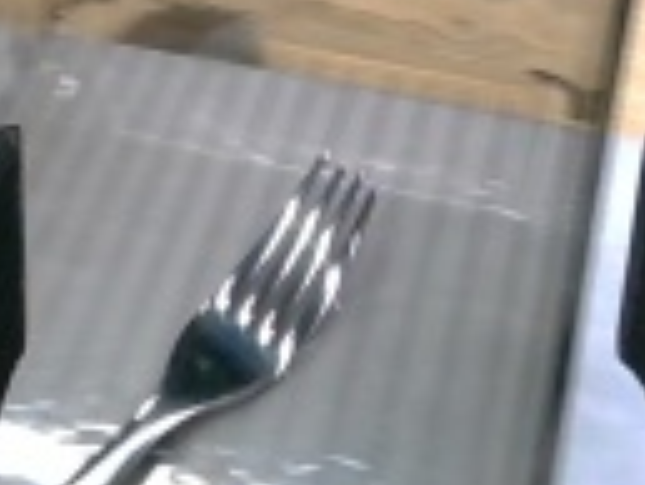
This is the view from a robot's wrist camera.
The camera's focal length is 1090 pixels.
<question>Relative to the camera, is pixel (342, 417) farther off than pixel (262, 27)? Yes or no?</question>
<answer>no</answer>
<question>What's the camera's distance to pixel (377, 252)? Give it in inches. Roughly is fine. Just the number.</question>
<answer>10</answer>
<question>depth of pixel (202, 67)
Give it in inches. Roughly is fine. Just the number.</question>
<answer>12</answer>
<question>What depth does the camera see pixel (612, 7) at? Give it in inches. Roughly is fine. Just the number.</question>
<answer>10</answer>
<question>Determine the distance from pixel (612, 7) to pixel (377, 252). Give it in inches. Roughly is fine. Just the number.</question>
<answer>3</answer>
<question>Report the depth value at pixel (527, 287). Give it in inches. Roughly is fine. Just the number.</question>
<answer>10</answer>
